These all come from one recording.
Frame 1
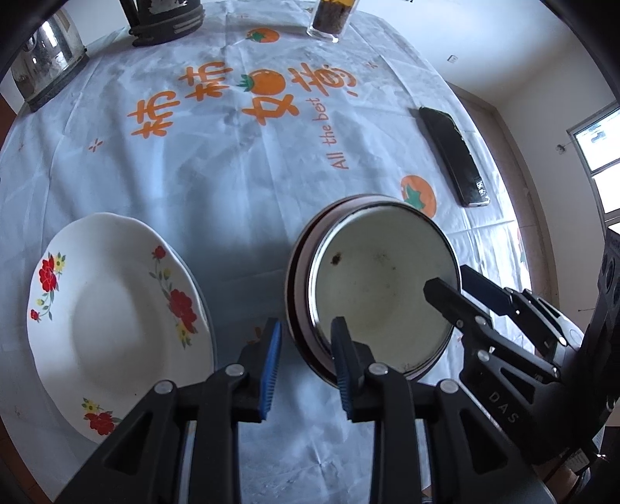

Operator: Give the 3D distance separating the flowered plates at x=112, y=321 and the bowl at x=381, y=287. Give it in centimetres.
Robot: 20.9
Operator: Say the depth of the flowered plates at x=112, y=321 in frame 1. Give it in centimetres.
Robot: 13.4
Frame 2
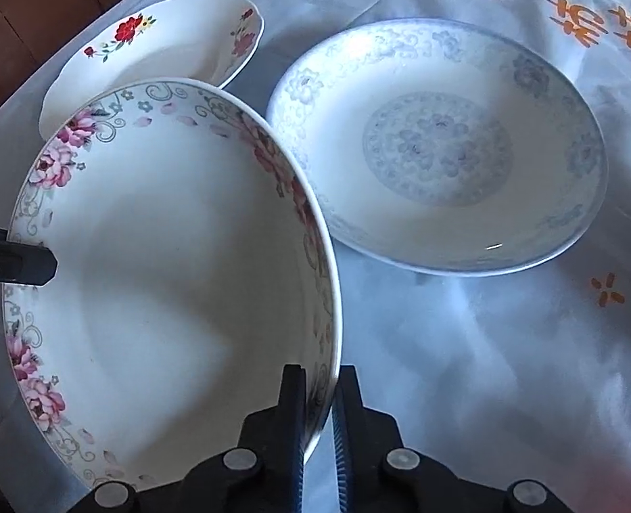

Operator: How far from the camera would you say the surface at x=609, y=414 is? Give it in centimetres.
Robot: 14.2
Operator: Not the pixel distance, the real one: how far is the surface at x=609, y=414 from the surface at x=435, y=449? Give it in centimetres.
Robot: 8.5
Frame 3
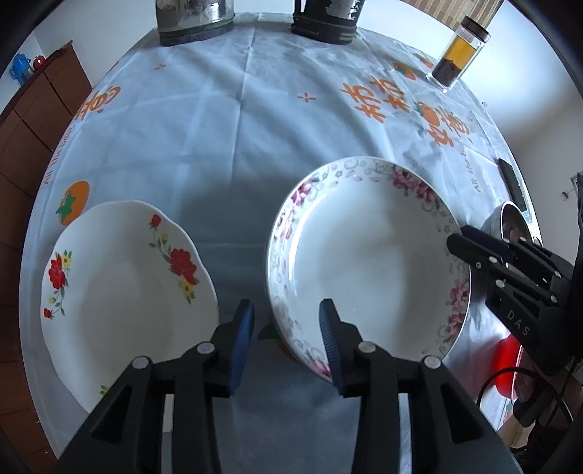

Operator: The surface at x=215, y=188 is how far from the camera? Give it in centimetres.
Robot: 17.4
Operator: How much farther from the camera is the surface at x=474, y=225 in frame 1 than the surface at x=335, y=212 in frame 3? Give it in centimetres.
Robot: 7.7
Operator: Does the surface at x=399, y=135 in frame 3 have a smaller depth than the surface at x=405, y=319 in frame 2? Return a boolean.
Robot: False
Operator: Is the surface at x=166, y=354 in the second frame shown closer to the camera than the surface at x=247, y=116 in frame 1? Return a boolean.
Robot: True
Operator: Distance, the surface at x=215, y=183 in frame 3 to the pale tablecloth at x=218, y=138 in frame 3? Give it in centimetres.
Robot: 5.2
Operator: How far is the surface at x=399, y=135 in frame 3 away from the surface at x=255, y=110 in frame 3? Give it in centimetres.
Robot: 17.3
